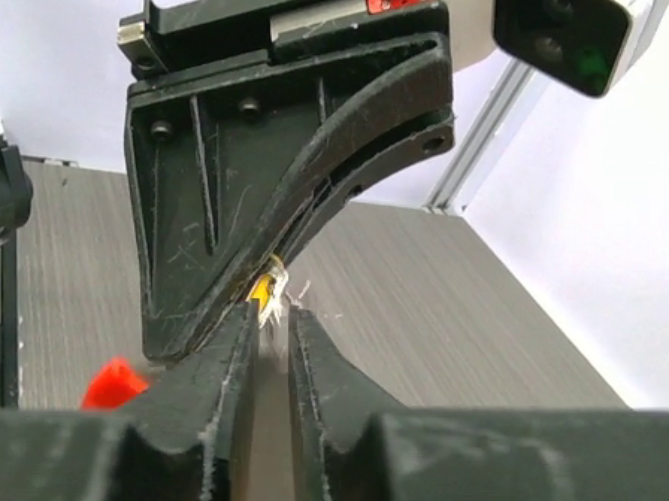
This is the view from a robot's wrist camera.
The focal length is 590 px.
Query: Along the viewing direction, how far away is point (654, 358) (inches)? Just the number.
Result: 29.8
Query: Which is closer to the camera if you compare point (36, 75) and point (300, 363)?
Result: point (300, 363)
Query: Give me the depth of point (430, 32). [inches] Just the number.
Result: 6.5
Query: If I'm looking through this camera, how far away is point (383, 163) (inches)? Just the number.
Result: 7.8
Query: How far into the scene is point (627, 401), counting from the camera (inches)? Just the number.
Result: 30.1
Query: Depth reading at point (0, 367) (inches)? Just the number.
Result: 17.0
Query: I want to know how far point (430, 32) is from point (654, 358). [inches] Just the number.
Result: 28.5
